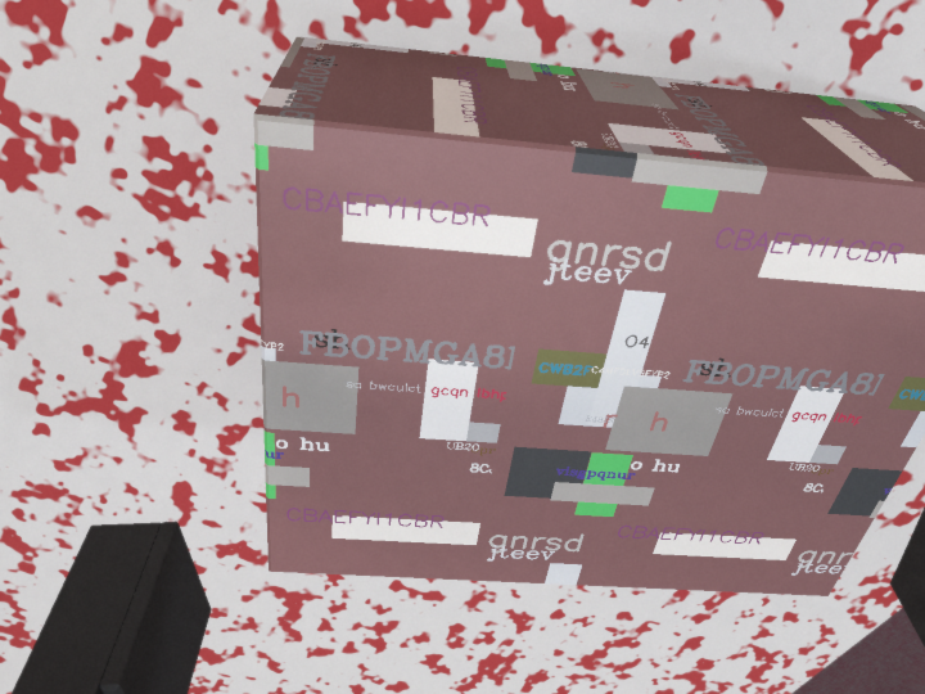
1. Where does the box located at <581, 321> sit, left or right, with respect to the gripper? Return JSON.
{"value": "right"}
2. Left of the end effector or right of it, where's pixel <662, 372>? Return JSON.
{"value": "right"}
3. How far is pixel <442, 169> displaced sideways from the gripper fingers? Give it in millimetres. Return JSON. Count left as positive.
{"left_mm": 15}
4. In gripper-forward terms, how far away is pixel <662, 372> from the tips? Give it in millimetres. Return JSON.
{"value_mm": 58}
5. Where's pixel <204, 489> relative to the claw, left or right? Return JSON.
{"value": "left"}
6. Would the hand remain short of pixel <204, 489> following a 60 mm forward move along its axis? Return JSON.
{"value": true}
